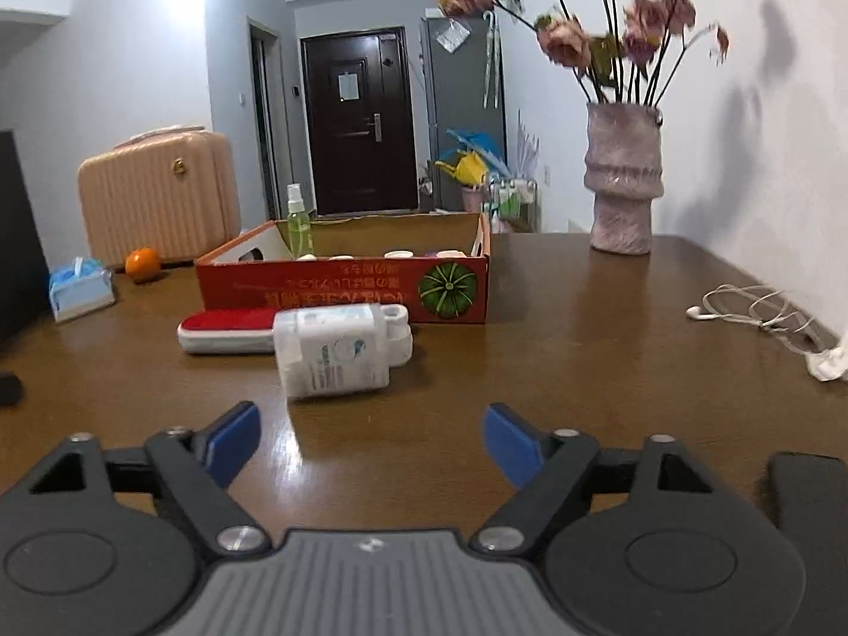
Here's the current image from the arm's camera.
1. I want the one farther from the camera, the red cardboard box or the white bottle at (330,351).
the red cardboard box
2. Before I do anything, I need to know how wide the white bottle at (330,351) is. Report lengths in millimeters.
65 mm
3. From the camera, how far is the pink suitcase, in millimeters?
697 mm
